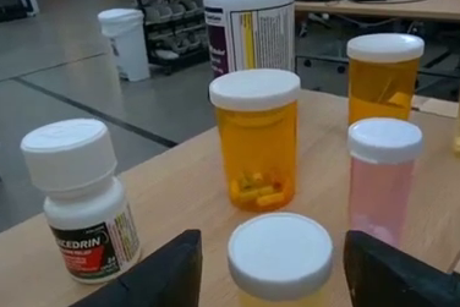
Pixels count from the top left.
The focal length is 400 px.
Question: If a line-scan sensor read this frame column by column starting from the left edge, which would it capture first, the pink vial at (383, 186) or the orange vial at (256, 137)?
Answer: the orange vial

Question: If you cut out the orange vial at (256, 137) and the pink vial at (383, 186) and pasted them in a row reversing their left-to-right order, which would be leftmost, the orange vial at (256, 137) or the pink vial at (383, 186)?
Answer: the pink vial

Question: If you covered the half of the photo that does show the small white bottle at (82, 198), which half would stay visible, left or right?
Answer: right

